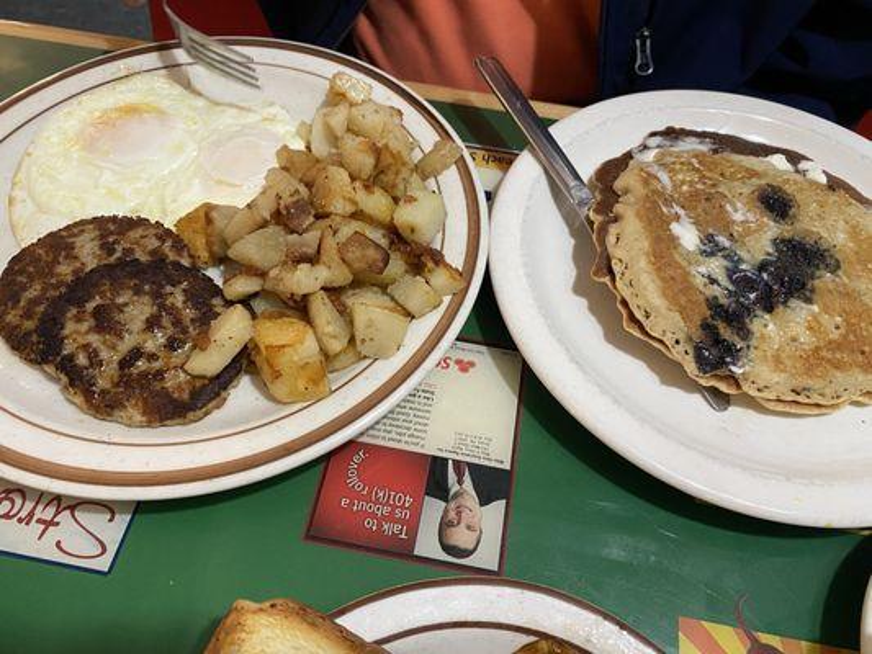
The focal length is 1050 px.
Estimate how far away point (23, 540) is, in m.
0.47
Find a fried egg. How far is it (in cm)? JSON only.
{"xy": [144, 154], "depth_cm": 58.7}
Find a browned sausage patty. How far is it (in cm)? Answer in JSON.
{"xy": [136, 342], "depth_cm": 47.6}
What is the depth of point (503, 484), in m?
0.49
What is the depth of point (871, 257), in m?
0.52
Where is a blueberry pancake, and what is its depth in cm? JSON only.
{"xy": [740, 265], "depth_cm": 50.5}
